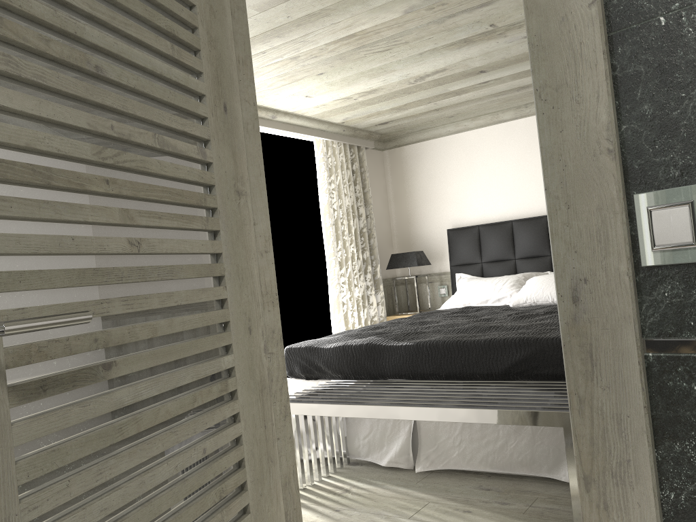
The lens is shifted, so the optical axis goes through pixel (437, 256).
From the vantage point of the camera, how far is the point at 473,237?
6554 millimetres

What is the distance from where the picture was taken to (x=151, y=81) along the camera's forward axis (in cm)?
147

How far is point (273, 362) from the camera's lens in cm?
196

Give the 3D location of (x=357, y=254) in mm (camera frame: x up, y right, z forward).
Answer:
(22, -862, 6459)

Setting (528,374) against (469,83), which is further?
(469,83)

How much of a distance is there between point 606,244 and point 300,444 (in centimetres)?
295

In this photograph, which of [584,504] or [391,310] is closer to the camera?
[584,504]

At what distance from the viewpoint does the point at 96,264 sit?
4.12ft

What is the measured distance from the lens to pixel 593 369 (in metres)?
1.11

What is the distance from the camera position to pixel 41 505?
104 centimetres

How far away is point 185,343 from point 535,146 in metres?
5.25

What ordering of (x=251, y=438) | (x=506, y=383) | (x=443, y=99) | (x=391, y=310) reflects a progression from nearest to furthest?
1. (x=251, y=438)
2. (x=506, y=383)
3. (x=443, y=99)
4. (x=391, y=310)

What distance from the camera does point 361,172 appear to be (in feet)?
21.8

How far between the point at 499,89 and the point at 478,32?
4.82ft

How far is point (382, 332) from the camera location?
14.4 feet

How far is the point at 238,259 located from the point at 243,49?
0.73 meters

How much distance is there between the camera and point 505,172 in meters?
6.46

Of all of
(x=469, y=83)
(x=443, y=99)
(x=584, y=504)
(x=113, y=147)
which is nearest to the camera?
(x=584, y=504)

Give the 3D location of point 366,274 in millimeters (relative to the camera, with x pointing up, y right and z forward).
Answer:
(-203, -776, 6549)

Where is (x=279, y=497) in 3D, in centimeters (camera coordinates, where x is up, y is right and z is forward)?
(-76, -50, 188)

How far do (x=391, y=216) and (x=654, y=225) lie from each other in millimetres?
6308

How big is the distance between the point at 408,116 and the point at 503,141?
109 cm
